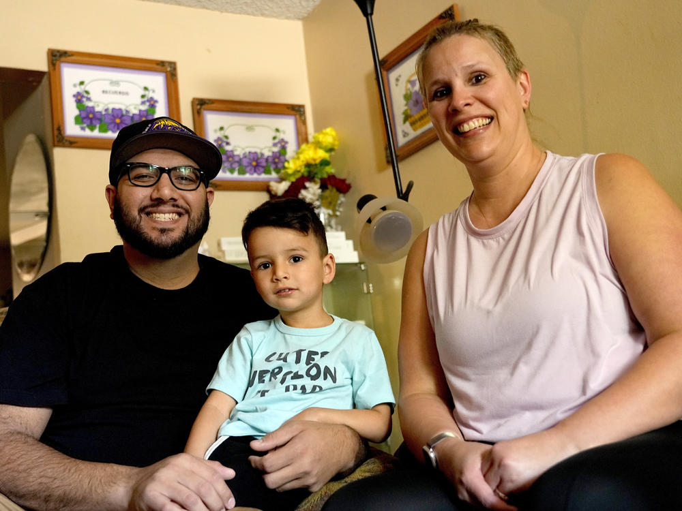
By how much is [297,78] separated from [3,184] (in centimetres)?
216

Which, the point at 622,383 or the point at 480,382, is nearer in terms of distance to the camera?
the point at 622,383

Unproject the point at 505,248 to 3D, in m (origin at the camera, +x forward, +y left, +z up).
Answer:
(1.23, -0.30, 0.01)

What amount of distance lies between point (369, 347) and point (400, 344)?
4.8 inches

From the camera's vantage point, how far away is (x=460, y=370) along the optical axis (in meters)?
1.25

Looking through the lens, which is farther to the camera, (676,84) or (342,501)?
(676,84)

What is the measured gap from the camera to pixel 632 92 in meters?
1.73

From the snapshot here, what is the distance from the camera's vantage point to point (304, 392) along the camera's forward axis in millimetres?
1433

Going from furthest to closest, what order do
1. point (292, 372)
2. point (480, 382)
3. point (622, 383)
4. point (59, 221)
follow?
point (59, 221) > point (292, 372) > point (480, 382) > point (622, 383)

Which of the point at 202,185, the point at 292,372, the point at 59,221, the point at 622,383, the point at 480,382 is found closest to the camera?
the point at 622,383

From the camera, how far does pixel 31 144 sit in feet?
10.9

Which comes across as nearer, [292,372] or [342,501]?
[342,501]

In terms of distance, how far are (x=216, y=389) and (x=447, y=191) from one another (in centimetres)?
126

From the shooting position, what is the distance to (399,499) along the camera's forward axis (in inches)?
40.8

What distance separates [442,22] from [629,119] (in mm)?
898

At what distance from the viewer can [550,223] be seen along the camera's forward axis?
117 cm

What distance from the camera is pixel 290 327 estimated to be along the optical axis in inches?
61.9

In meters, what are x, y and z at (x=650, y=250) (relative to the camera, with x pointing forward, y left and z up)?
(1.05, -0.48, 0.01)

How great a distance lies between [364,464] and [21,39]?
253 cm

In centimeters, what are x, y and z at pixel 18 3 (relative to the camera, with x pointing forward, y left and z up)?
(297, 140, 110)

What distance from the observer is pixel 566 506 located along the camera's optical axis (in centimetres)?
83

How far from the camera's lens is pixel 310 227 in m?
1.61

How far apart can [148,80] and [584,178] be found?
2.46 meters
